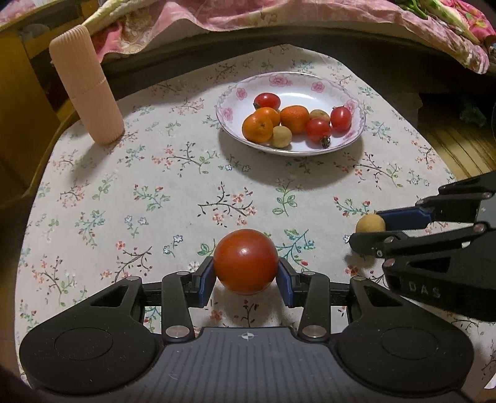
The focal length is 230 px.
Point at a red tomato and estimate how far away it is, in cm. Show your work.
Location: (246, 261)
Edges: (235, 230), (256, 293)
Apparent size = √((256 − 235)² + (293 − 230)²) = 66 px
Real size ≈ 4.1 cm
Distance from the camera = focal length × real size / apparent size = 230 × 4.1 / 66 = 14.3 cm
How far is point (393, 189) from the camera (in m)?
0.222
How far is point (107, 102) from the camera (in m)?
0.262
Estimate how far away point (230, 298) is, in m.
0.179
